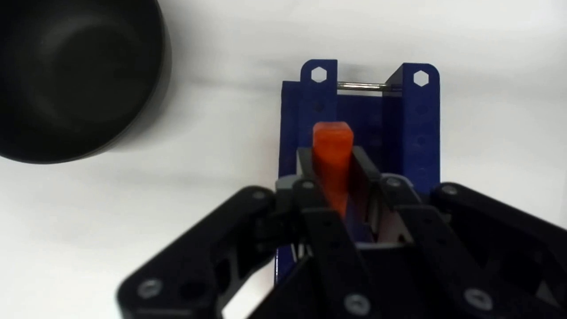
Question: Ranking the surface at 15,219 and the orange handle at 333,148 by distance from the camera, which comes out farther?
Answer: The surface at 15,219 is deeper.

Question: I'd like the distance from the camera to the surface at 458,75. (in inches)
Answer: I'd estimate 11.5 in.

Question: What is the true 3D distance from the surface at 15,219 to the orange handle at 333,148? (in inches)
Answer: It comes to 11.8 in.

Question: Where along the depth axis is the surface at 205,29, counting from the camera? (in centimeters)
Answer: Approximately 31.3 cm.

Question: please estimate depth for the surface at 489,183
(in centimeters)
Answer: The camera is 27.5 cm from the surface at 489,183.

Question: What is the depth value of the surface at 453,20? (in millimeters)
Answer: Maybe 301 mm.

